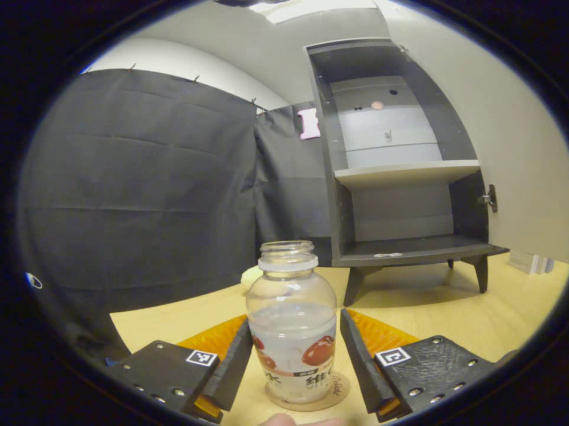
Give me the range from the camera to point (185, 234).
around 33.9 inches
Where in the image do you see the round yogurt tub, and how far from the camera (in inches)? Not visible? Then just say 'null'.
null
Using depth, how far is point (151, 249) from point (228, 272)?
around 17.5 inches
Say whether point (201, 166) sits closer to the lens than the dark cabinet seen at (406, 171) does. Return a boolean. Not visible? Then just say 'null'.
false
